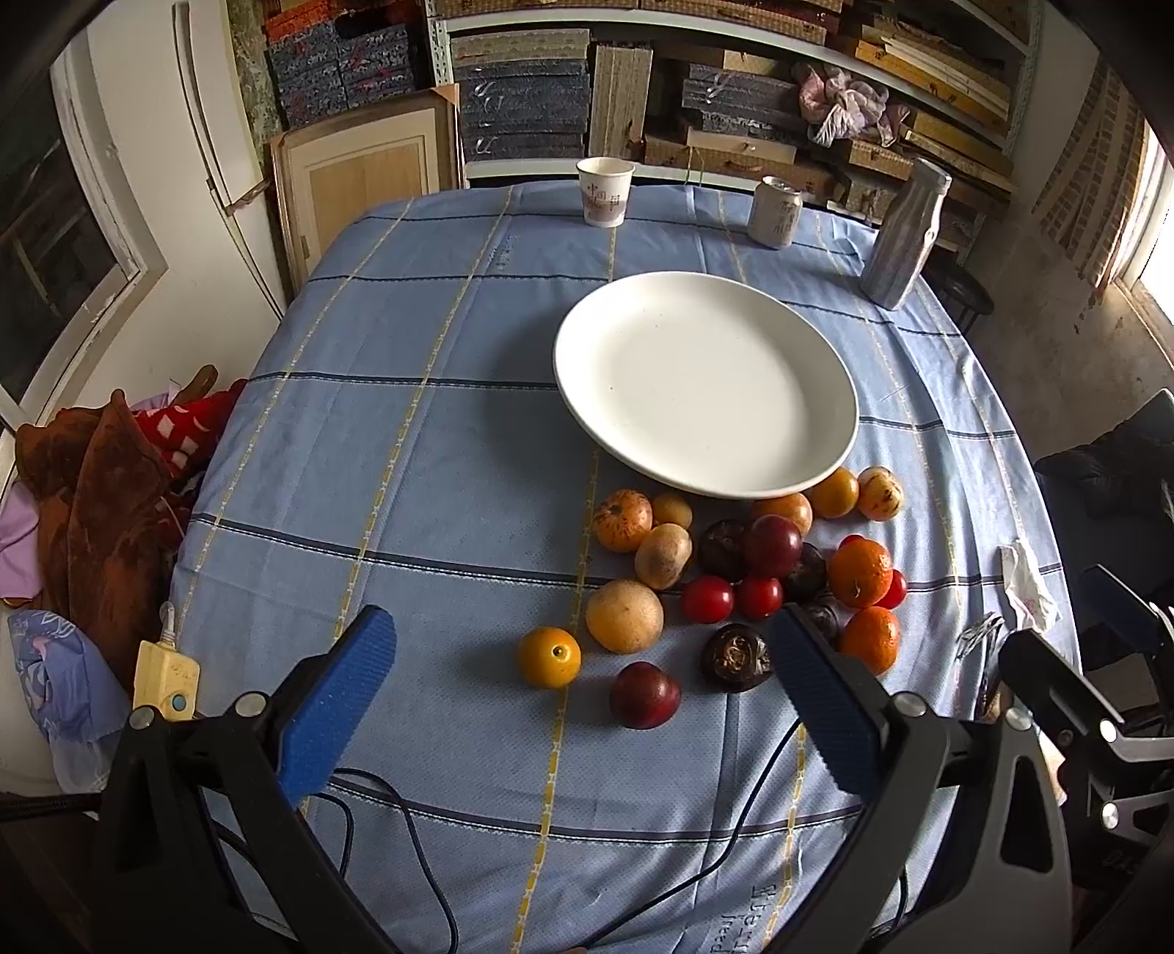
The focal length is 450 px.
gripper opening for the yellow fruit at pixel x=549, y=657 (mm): 35
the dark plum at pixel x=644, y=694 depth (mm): 220
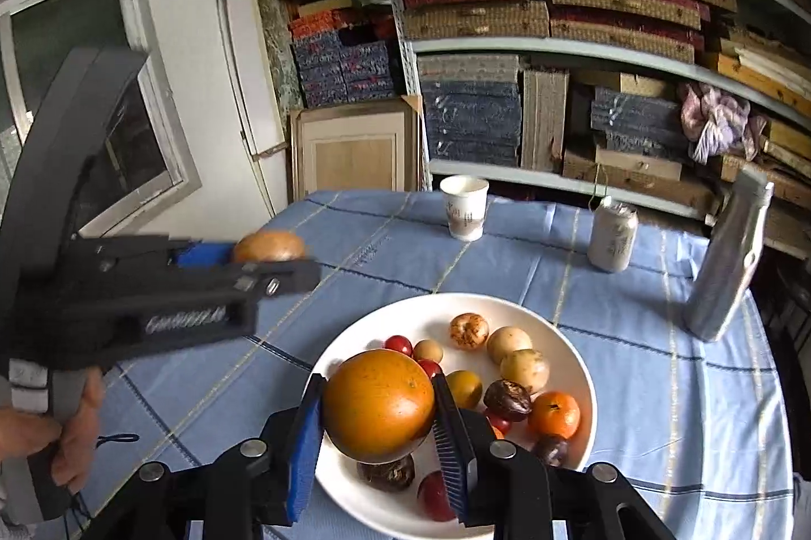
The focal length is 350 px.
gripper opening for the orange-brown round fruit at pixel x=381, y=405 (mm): 34
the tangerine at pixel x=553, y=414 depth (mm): 234
